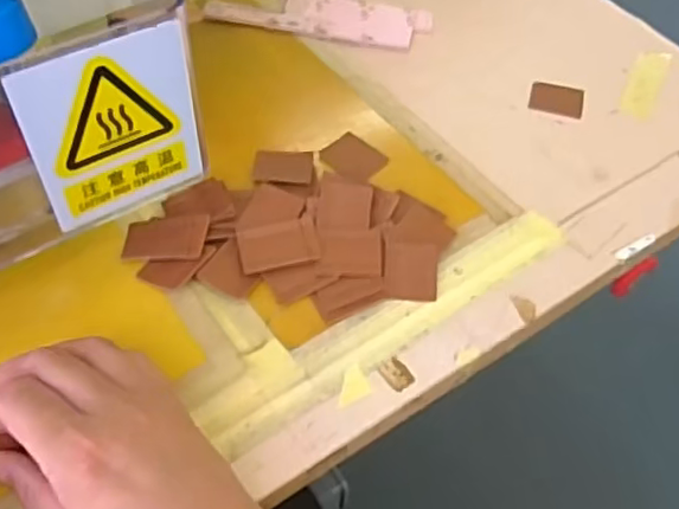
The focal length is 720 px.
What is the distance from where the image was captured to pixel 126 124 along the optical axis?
341 millimetres

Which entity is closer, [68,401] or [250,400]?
[68,401]

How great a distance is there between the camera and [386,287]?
42.4cm

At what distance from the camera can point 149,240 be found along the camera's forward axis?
43.5 centimetres

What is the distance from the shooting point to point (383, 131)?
50.9cm

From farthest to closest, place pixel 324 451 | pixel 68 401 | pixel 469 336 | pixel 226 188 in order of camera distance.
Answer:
pixel 226 188, pixel 469 336, pixel 324 451, pixel 68 401

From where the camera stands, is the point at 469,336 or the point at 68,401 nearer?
the point at 68,401

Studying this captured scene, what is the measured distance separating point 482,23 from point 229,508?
0.431m

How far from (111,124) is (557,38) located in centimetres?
39.0

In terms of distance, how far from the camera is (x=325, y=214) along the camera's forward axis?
1.466ft

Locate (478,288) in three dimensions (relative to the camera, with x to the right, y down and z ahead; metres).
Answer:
(0.084, 0.021, 0.435)

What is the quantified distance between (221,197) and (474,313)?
0.570 ft

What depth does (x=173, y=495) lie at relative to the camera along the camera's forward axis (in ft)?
1.005

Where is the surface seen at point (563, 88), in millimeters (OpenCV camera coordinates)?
(172, -128, 549)

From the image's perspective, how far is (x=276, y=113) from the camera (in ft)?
1.687

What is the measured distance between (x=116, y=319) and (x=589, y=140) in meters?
0.348

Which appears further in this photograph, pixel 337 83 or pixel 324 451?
pixel 337 83

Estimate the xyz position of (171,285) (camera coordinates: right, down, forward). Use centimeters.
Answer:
(-9.8, 1.8, 41.6)

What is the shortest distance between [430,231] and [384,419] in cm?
12.7

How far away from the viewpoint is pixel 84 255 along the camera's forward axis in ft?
1.412

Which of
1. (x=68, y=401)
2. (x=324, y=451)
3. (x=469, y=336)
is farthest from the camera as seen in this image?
(x=469, y=336)

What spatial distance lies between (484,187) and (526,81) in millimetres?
122

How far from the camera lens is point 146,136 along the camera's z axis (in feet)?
1.163
